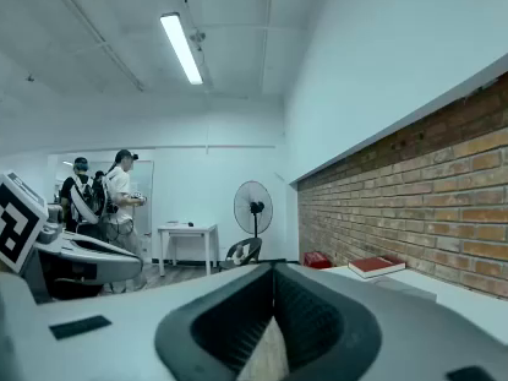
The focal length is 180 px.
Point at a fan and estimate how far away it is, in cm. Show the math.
Position in the image: (251, 200)
Edge pixels: (234, 209), (272, 209)
Span in the image = 272 − 234 = 38 px
Physical span ≈ 55.3 cm
Distance = focal length × physical span / span in the image = 180 × 55.3 / 38 = 261.9 cm
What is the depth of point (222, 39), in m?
2.104
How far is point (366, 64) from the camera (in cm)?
85.0
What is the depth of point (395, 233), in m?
0.826
